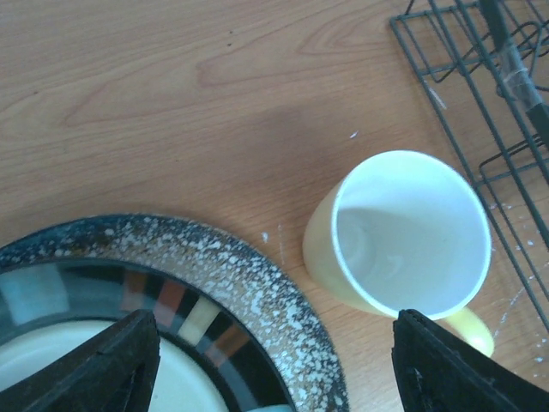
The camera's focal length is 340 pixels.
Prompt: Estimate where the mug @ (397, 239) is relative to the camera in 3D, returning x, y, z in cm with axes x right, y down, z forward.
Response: 8.6, 2.2, 22.9

